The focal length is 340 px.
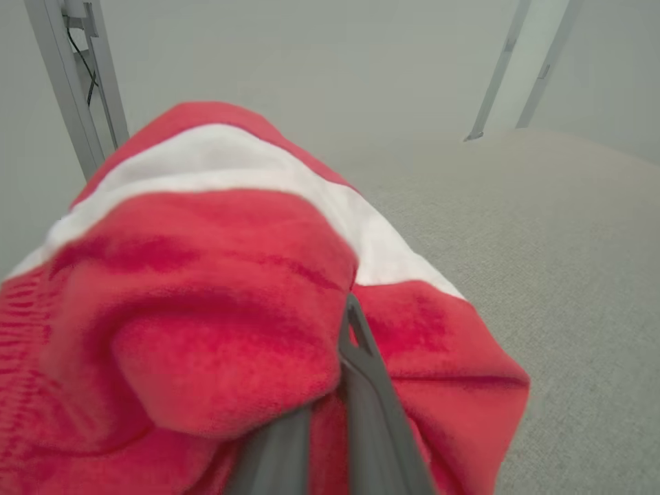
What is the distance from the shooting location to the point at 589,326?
0.812ft

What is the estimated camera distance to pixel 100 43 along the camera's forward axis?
0.39 meters

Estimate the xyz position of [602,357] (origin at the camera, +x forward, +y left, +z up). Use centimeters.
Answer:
(22.6, -18.4, -7.5)

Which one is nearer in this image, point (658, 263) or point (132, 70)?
point (658, 263)

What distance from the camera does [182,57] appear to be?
1.499ft

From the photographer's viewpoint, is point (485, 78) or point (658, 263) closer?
point (658, 263)

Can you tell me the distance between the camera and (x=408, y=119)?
809 mm

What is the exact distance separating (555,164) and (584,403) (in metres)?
0.41

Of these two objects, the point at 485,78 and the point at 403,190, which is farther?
the point at 485,78

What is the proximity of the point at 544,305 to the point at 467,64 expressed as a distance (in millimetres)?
671

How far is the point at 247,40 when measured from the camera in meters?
0.50

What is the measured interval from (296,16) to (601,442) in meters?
0.62

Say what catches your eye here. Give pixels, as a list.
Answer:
- clothing (194, 289)

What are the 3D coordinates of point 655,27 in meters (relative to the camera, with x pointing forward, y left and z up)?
(0.540, -0.547, 0.370)

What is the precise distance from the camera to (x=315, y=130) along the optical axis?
2.287 ft

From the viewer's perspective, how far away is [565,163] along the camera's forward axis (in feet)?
1.66

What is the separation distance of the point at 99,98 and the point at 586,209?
615mm

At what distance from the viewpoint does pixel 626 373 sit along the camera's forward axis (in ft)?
0.72
